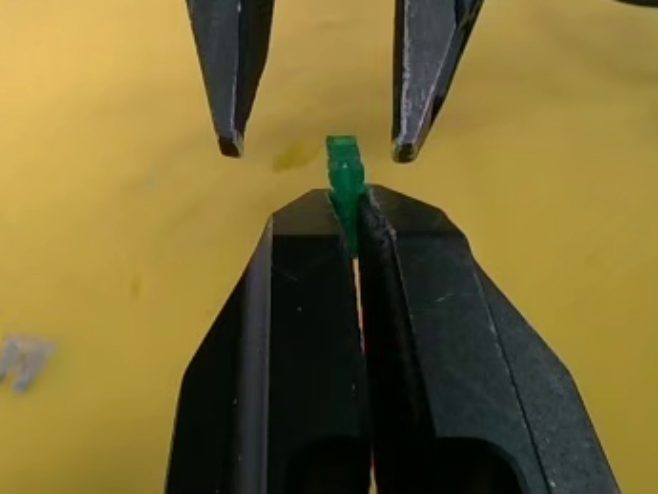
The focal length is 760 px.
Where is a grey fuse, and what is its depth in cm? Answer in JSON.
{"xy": [16, 361], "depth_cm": 24.5}
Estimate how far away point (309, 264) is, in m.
0.07
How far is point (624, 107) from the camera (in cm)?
29.4
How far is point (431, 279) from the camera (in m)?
0.07
